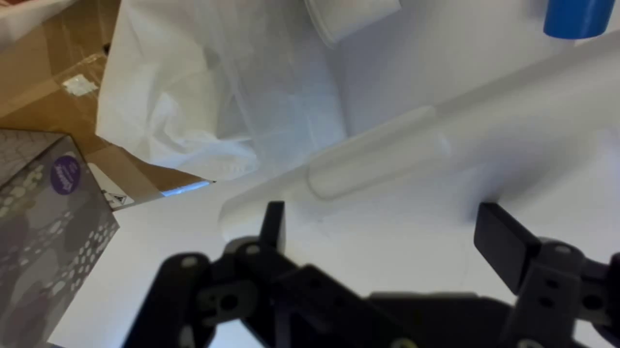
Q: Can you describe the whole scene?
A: Black gripper jaws reach in from the bottom of the picture over a white surface, where a long, pale, translucent object lies diagonally. A crumpled white bag and brown cardboard are at the upper left, with a grey patterned box that has a purple spot below them. At the top there is a white object, and a blue cylindrical one near the right corner.
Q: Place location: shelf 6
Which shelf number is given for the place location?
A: The place location is shelf 6.
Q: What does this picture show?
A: It shows a black gripper above a white surface, with a long whitish translucent object, a crumpled white bag and some boxes nearby.
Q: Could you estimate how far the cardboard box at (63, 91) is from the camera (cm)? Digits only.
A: 25.0
